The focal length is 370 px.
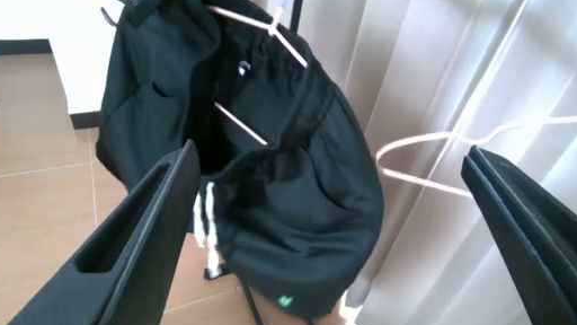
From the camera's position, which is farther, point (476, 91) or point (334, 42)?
point (334, 42)

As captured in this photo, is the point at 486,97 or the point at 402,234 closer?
the point at 486,97

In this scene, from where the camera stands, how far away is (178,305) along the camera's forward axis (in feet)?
4.08

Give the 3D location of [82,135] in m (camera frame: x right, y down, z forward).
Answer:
(-0.981, -0.125, 1.781)

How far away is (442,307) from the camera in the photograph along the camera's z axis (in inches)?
36.43

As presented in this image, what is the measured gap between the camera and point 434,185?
2.747 feet

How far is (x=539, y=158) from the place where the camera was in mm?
613

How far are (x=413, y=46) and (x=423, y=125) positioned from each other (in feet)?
0.58

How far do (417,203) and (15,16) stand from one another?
2.39 m

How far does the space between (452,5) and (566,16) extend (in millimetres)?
206

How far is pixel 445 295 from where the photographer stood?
35.59 inches

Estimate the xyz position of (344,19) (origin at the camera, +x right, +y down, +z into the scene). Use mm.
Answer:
(149, -378, 970)

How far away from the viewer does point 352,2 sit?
3.044ft

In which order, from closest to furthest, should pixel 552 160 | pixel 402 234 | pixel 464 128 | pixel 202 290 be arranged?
pixel 552 160 → pixel 464 128 → pixel 402 234 → pixel 202 290

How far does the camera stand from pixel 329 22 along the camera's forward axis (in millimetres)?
1023

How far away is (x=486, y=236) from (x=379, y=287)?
19.55 inches

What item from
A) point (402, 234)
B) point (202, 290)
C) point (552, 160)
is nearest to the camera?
point (552, 160)

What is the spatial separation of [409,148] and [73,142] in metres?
1.56

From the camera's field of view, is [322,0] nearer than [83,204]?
Yes

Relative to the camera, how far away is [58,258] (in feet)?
4.23

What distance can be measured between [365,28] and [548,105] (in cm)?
46.7

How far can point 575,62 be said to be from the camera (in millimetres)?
533

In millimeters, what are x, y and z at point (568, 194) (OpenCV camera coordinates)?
(474, 54, 584)
